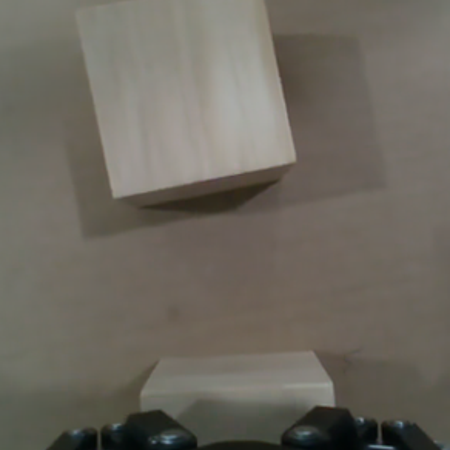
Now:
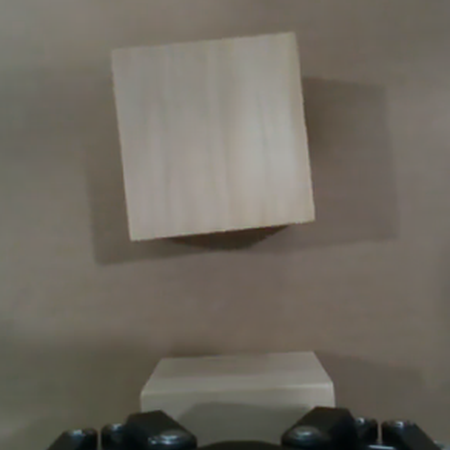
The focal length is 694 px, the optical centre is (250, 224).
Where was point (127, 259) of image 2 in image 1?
[116, 230]
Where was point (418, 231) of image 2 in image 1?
[404, 177]
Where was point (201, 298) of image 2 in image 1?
[193, 263]
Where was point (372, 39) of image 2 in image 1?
out of view
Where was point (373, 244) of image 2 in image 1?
[361, 193]
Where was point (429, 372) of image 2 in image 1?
[429, 316]
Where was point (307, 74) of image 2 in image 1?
[279, 30]
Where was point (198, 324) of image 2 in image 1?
[192, 289]
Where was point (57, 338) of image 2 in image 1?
[53, 316]
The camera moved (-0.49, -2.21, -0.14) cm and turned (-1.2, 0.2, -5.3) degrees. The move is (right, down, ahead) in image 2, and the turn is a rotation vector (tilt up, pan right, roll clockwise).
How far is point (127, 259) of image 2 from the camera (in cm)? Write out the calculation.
Same point in image 1: (116, 230)
Lens distortion: small
With the camera's turn undone = (116, 230) rotated by (1.2, -0.2, 5.3) degrees = (114, 203)
Shift in y = 203 - 259 = -56 px
Pixels from centre = 203 - 224 = -21 px
Depth = (focal length × move down - pixels from centre × move ahead) / shift = (694 × (-2.21) - (-21) × (-0.14)) / (-56) = (-1533.74 - 2.94) / (-56) = -1536.68 / (-56) = 27.4 cm
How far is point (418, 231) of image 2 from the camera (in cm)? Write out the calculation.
Same point in image 1: (404, 177)
Lens distortion: small
With the camera's turn undone = (404, 177) rotated by (1.2, -0.2, 5.3) degrees = (406, 177)
Shift in y = 177 - 231 = -54 px
Pixels from centre = 177 - 224 = -47 px
Depth = (focal length × move down - pixels from centre × move ahead) / shift = (694 × (-2.21) - (-47) × (-0.14)) / (-54) = (-1533.74 - 6.58) / (-54) = -1540.32 / (-54) = 28.5 cm
